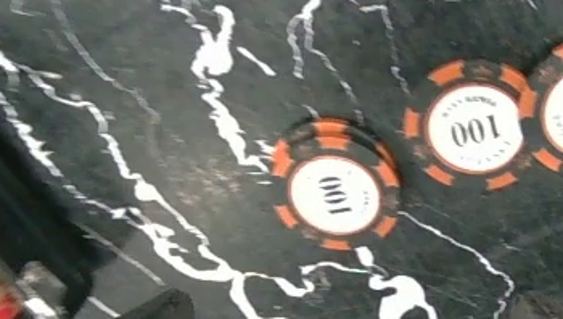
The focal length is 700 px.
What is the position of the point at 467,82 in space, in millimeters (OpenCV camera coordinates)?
(50, -21, 186)

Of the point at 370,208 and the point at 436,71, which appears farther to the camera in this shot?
the point at 370,208

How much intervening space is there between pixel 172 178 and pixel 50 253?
4.7 cm

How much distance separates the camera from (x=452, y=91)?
0.616 feet

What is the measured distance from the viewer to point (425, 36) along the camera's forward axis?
186 millimetres

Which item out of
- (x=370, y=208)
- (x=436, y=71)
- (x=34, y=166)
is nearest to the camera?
(x=436, y=71)

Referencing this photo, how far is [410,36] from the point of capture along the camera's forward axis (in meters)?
0.19

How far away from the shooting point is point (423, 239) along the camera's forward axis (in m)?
0.22

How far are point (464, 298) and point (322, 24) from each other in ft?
0.33

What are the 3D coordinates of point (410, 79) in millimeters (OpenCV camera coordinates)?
(36, -22, 193)

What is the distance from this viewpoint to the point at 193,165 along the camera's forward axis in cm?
22.7

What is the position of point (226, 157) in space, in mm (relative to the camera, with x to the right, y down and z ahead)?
(-16, 0, 222)

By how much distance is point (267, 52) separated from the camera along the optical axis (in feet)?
0.66

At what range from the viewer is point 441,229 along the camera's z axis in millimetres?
214

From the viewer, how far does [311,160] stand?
207 mm

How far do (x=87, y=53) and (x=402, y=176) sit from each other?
9.9cm

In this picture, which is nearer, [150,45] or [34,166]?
[150,45]

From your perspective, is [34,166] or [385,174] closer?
[385,174]

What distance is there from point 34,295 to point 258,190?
76mm

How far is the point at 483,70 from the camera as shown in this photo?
18.2cm

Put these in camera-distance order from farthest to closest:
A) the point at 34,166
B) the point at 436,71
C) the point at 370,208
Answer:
the point at 34,166 > the point at 370,208 > the point at 436,71

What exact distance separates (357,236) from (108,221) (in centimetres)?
8.9

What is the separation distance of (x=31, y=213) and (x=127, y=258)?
3.6 cm
